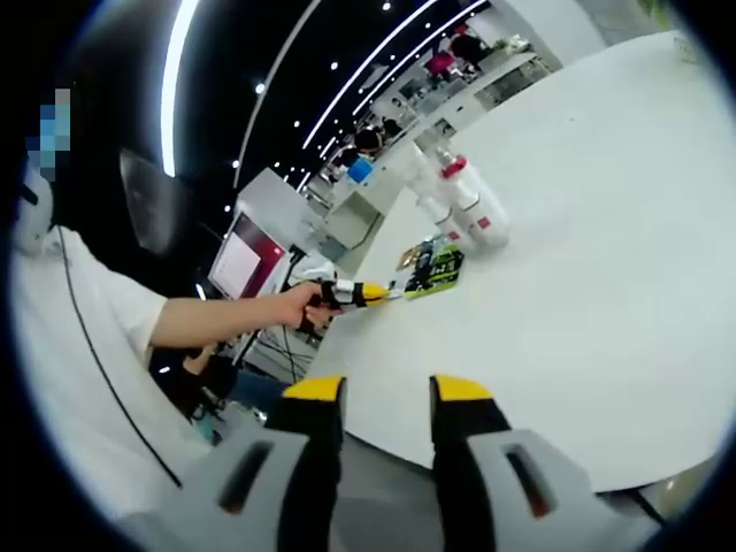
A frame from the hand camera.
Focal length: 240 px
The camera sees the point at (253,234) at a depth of 71.6 centimeters.
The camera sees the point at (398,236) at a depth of 66.6 centimeters.
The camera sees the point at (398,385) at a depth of 29.8 centimeters.
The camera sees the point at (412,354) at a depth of 32.0 centimeters.
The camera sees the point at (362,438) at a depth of 27.0 centimeters.
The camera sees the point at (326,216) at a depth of 402.1 centimeters.
